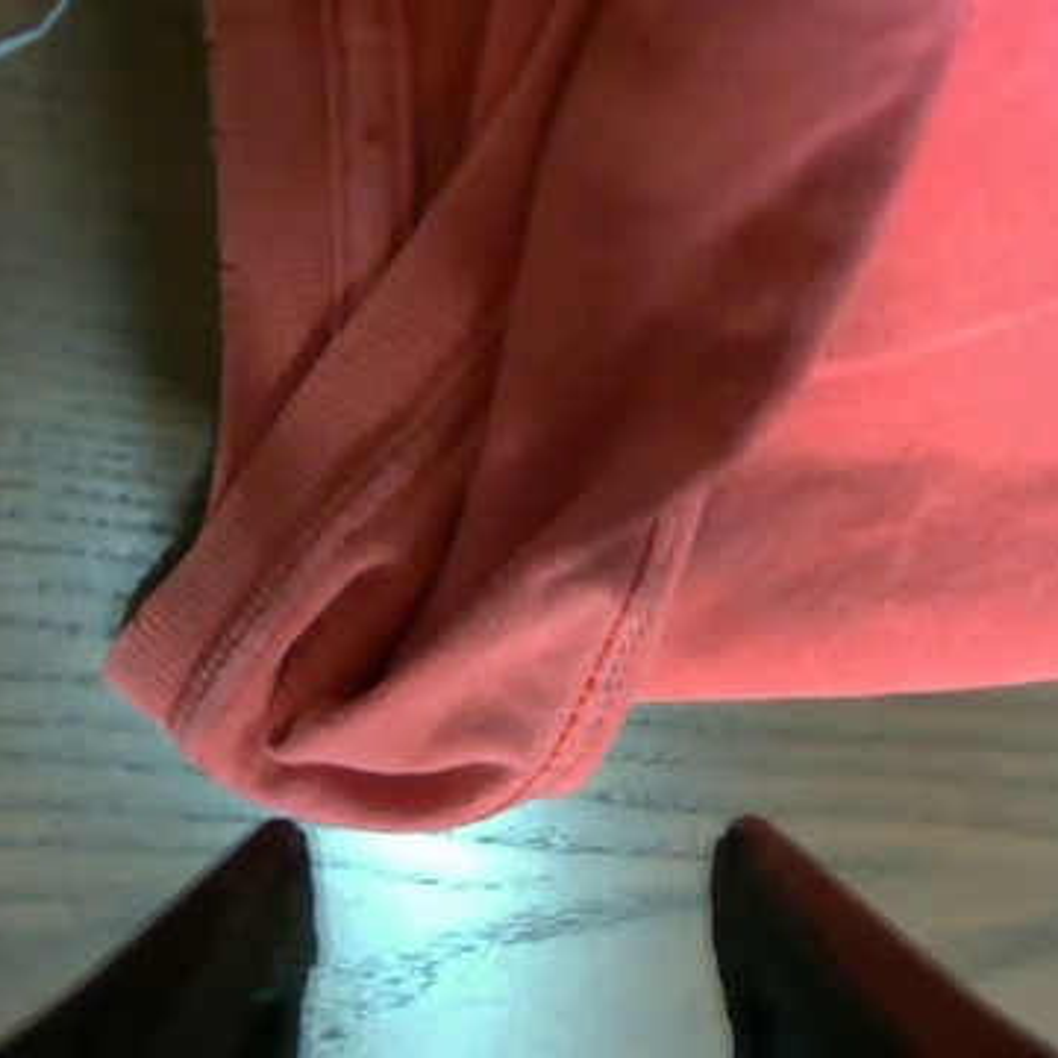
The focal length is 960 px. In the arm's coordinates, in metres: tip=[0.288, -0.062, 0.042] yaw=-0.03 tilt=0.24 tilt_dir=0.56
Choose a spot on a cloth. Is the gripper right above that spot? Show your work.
Cloth: at (1009, 439)
Going straight down, the gripper lands at: (462, 713)
Gap right in the image ~ 0.091 m
Gap up in the image ~ 0.029 m
Image right, in the arm's axes = (cos(yaw), sin(yaw)) = (cos(-0.03), sin(-0.03)) = (1.000, -0.030)
Image up, in the arm's axes = (-sin(yaw), cos(yaw)) = (0.030, 1.000)
Move = gap right * image right + gap up * image up = 0.091 * (1.000, -0.030) + 0.029 * (0.030, 1.000) = (0.092, 0.026) m
Target = tip + move = (0.288, -0.062) + (0.092, 0.026) = (0.380, -0.036) m
Distance to move = sqrt(0.092**2 + 0.026**2) = 0.096 m
Lined up (within 0.02 m)? 0.096 >= 0.02, so no
